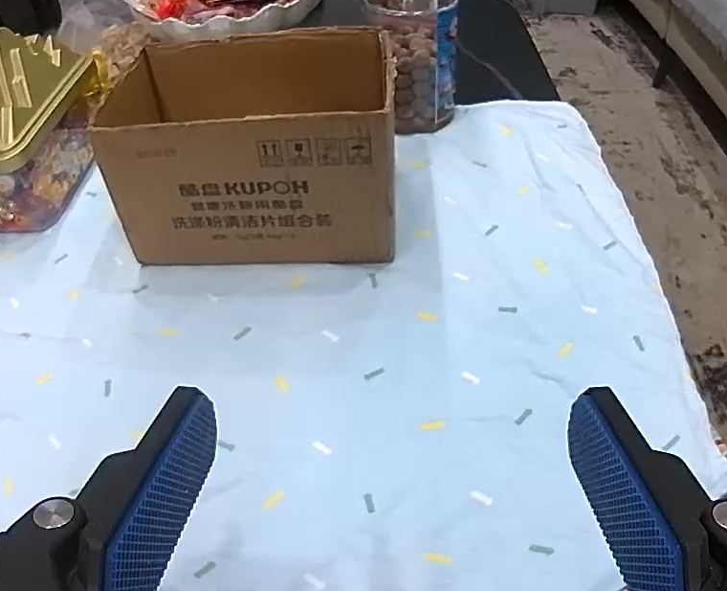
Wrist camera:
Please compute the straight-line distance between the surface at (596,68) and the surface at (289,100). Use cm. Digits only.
124.8
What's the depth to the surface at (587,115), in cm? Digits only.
130.6
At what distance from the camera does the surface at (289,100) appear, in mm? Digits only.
536
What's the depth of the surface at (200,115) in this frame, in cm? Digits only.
55.0
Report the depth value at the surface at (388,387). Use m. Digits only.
0.422
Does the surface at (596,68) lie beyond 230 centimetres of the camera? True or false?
False.
